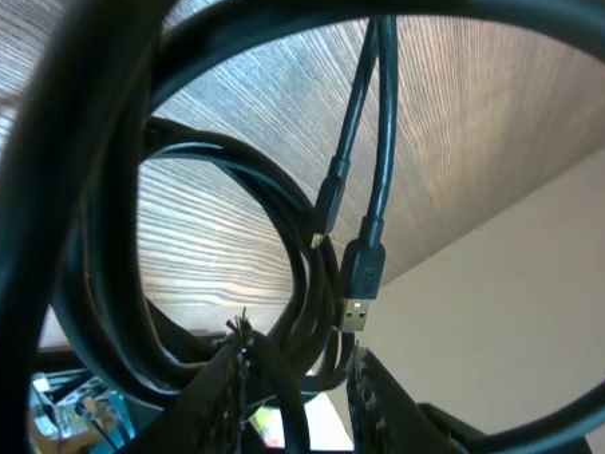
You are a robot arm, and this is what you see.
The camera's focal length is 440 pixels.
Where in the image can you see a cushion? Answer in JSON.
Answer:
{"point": null}
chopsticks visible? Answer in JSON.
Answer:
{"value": false}
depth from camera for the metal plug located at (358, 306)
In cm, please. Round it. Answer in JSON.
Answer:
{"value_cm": 16}
